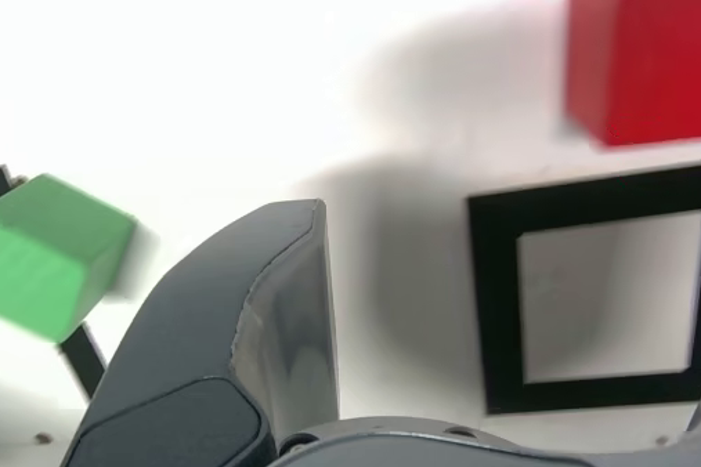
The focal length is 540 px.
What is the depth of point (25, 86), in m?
0.194
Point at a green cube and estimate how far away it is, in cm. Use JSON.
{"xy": [40, 259], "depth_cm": 17.9}
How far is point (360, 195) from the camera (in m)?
0.196
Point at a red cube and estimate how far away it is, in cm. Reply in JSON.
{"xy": [669, 50], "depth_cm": 13.0}
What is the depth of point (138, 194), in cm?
20.8
